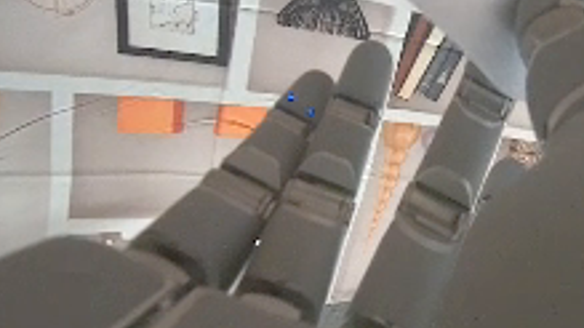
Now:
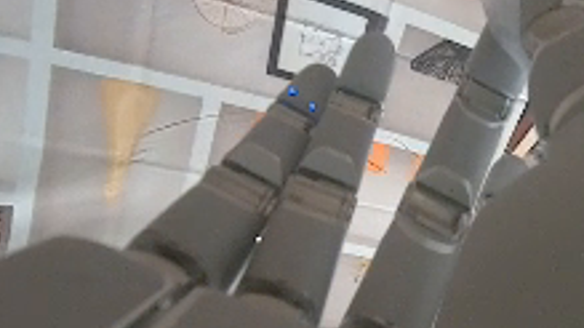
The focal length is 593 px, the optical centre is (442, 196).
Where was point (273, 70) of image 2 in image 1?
[126, 49]
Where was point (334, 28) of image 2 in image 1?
out of view
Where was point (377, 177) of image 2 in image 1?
hidden
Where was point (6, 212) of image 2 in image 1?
out of view
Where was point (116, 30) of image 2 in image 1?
out of view
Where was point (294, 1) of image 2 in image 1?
out of view
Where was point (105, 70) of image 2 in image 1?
out of view
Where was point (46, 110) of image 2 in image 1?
out of view
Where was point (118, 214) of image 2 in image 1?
out of view
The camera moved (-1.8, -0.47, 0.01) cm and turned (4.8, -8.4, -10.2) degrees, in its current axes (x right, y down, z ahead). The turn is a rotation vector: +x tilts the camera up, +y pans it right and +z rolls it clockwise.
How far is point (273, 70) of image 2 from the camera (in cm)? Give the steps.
Match in image 1: (126, 49)
Lens distortion: small, but non-square pixels can throw off triangulation
Depth ≈ 64.4 cm
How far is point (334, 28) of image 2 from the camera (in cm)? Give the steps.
Match in image 1: out of view, so can't triangulate
Depth ≈ 63.8 cm
